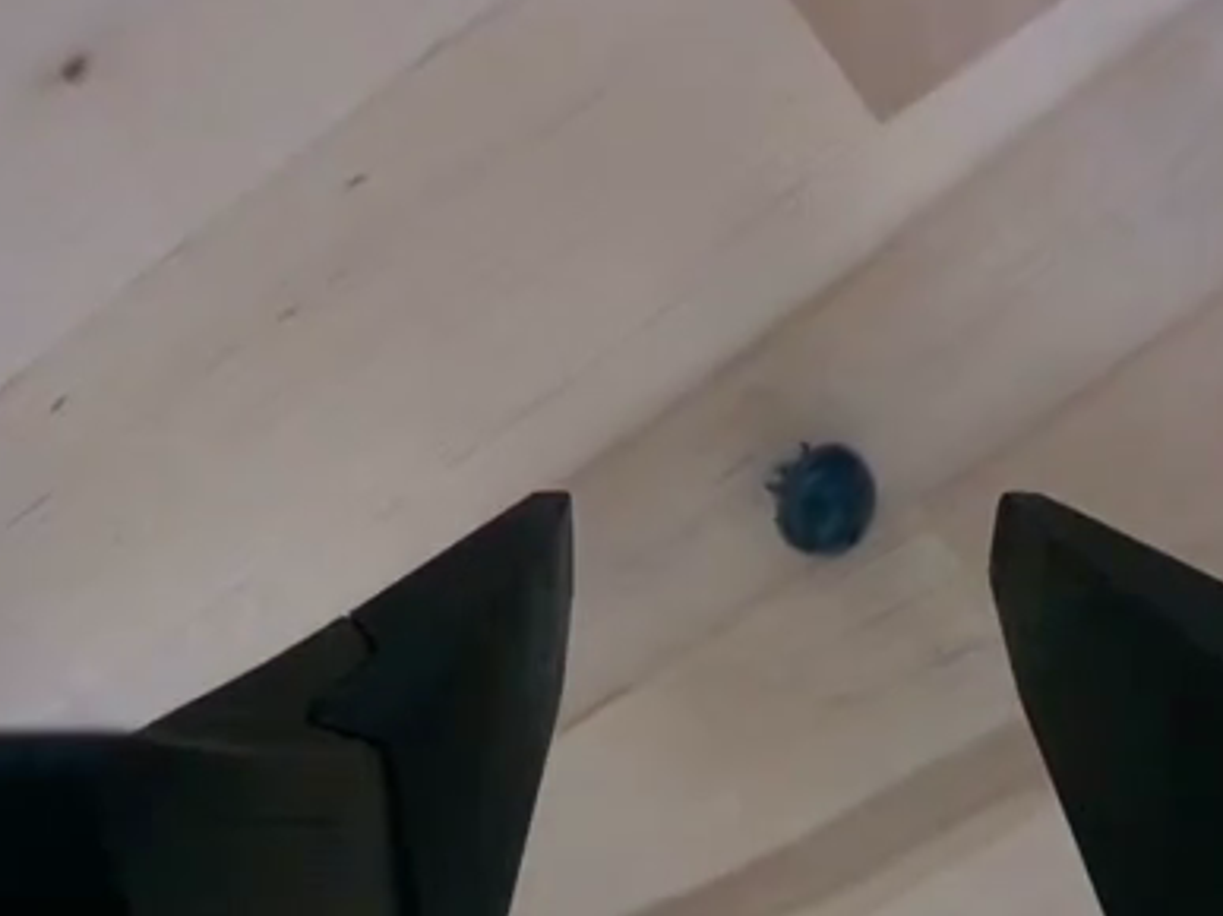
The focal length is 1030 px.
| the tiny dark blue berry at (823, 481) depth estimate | 144mm. |
